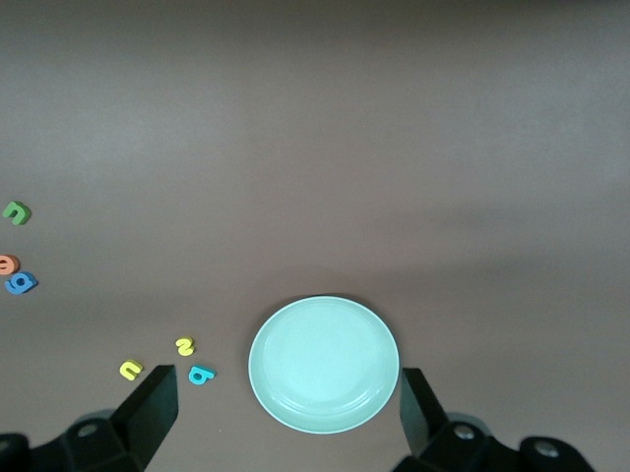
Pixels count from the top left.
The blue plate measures 7.7 in across.
